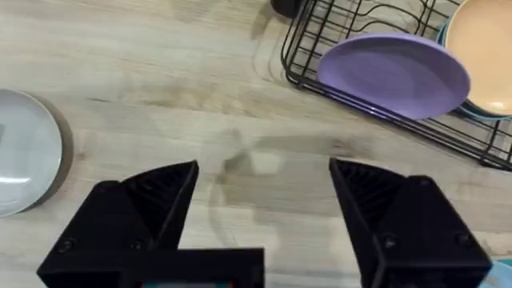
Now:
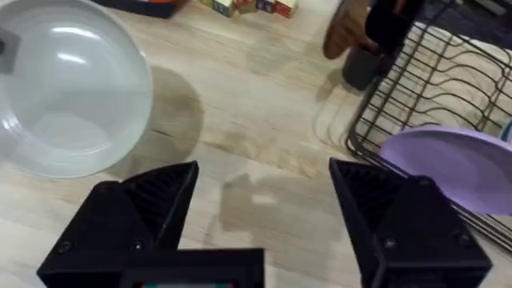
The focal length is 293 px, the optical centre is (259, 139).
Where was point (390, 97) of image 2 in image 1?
[327, 21]
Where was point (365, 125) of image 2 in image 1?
[304, 54]
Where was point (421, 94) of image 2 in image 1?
[356, 12]
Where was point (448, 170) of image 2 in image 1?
[384, 81]
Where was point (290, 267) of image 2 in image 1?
[251, 205]
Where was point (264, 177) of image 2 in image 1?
[211, 125]
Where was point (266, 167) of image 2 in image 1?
[211, 115]
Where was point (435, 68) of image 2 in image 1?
out of view
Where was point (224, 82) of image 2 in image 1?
[153, 36]
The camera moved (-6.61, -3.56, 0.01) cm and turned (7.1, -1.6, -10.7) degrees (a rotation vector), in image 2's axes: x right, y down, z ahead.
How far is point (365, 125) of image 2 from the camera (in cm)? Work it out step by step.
Match in image 1: (304, 54)
Lens distortion: small
Corrected for the turn = (304, 54) rotated by (-7.1, 1.6, 10.7) degrees = (323, 102)
Disparity in x = 323 − 365 = -42 px
Pixels from centre = 323 − 259 = 64 px
Depth = (focal length × move right − pixels from centre × move ahead) / disparity = (293 × (-6.61) − 64 × 0.01) / (-42) = (-1936.73 − 0.64) / (-42) = -1937.37 / (-42) = 46.1 cm
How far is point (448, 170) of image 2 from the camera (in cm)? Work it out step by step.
Match in image 1: (384, 81)
Lens distortion: small
Corrected for the turn = (384, 81) rotated by (-7.1, 1.6, 10.7) degrees = (397, 142)
Disparity in x = 397 − 448 = -51 px
Pixels from centre = 397 − 259 = 138 px
Depth = (focal length × move right − pixels from centre × move ahead) / disparity = (293 × (-6.61) − 138 × 0.01) / (-51) = (-1936.73 − 1.38) / (-51) = -1938.11 / (-51) = 38.0 cm
